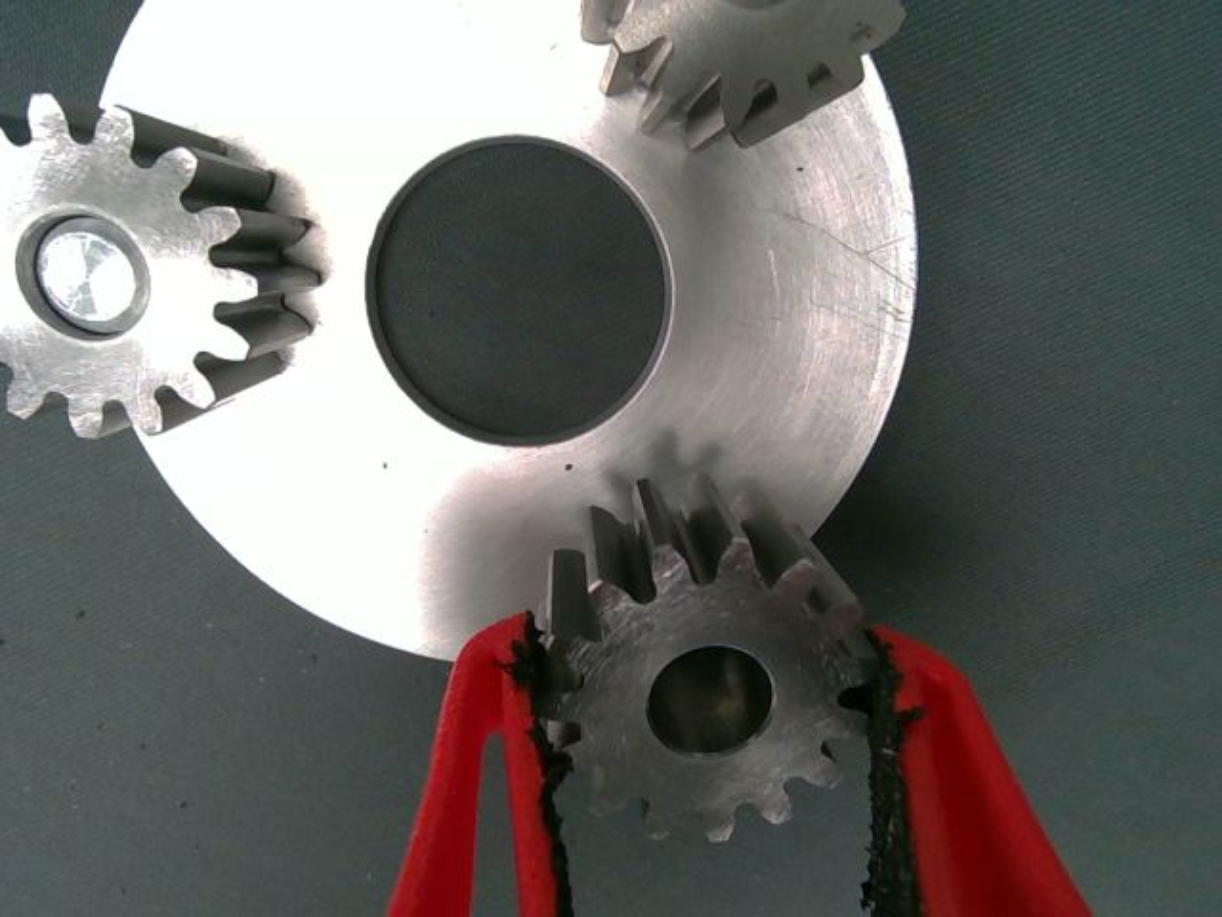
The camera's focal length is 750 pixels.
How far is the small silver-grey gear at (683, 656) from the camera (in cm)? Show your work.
Real size: about 3.8 cm
Edge pixels: (548, 644), (870, 673)
Size in the image = sqrt((870 - 548)^2 + (673 - 644)^2) = 323 px
Depth = focal length * real size / size in the image = 750 * 3.8 / 323 = 8.8 cm
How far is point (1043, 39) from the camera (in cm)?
12.4
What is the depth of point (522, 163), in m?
0.120
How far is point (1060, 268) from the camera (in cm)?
13.5
